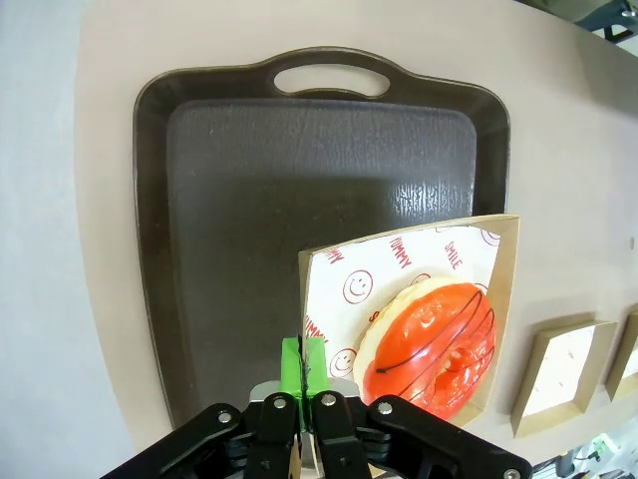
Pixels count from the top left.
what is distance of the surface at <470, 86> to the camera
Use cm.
24.3 cm or so.
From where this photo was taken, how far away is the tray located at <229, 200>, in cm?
Close to 27.1 cm.
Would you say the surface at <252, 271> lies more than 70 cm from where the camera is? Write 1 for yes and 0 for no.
0
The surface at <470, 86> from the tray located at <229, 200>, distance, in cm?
roughly 20.7 cm
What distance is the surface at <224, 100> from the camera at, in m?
Close to 0.252 m.
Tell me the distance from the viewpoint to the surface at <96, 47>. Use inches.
Estimated at 9.0 in.
